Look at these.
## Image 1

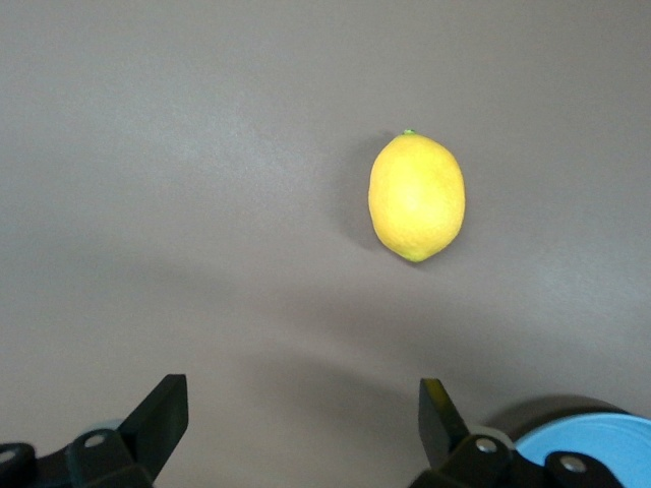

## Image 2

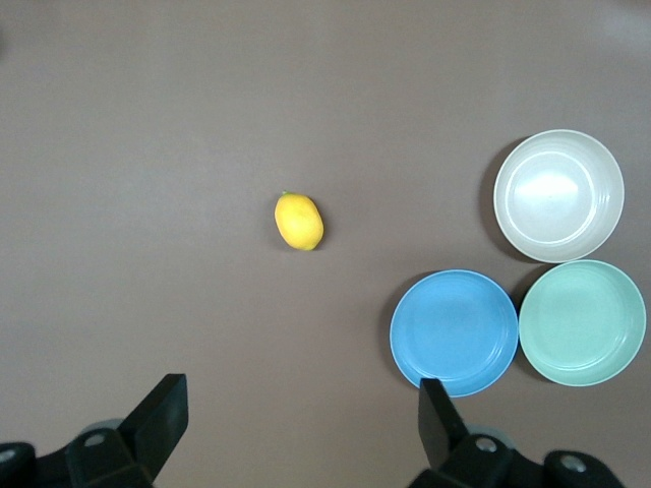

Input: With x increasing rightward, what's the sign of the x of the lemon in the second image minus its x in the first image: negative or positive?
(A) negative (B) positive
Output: (A)
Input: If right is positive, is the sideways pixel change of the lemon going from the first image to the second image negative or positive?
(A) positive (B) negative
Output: (B)
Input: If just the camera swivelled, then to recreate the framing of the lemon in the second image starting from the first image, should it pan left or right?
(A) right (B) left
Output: (A)
